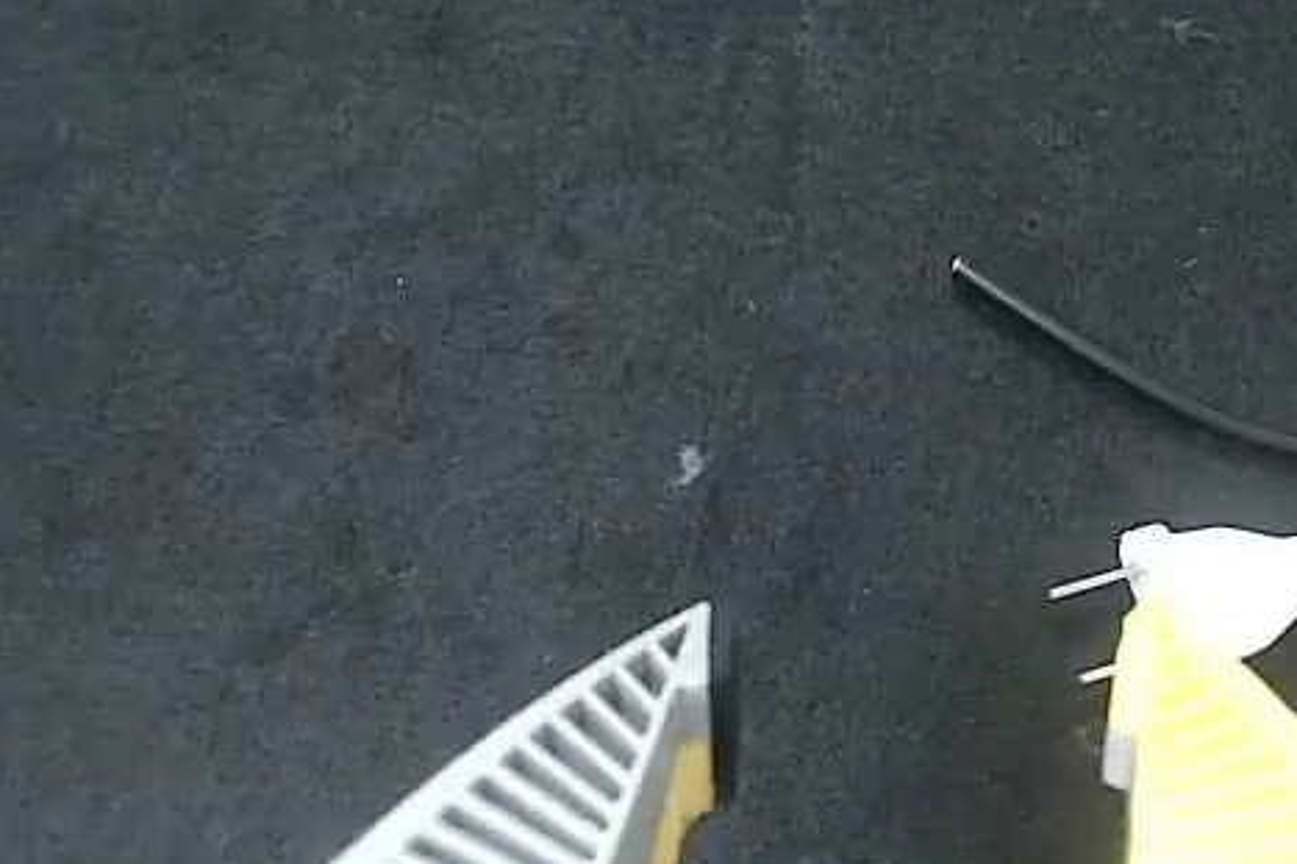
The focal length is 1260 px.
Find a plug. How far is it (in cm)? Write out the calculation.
Location: (1237, 573)
Edges: (1262, 534), (1265, 648)
Apparent span = √((1265 - 1262)² + (648 - 534)²) = 114 px
Real span ≈ 1.6 cm
Depth = focal length · real span / apparent span = 1260 · 1.6 / 114 = 17.7 cm
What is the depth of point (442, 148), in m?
0.21
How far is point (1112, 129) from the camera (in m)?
0.21
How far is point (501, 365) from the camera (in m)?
0.20
